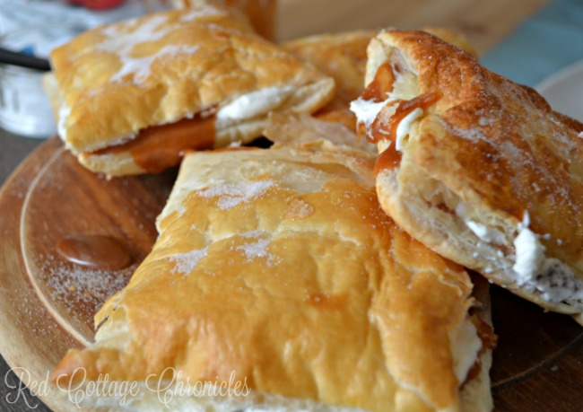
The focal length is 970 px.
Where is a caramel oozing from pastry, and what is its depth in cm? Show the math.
Pixel: (168, 143)
Edges: (95, 153), (214, 129)
Apparent span = √((214 − 95)² + (153 − 129)²) = 121 px
Real span ≈ 4.3 cm
Distance from the camera = focal length × real span / apparent span = 970 × 4.3 / 121 = 34.5 cm
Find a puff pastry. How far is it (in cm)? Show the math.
Pixel: (174, 87)
Edges: (56, 103), (333, 79)
Apparent span = √((333 − 56)² + (103 − 79)²) = 278 px
Real span ≈ 9.9 cm
Distance from the camera = focal length × real span / apparent span = 970 × 9.9 / 278 = 34.5 cm
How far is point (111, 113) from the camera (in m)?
0.336
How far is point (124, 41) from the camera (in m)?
0.366
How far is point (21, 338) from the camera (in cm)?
29.5
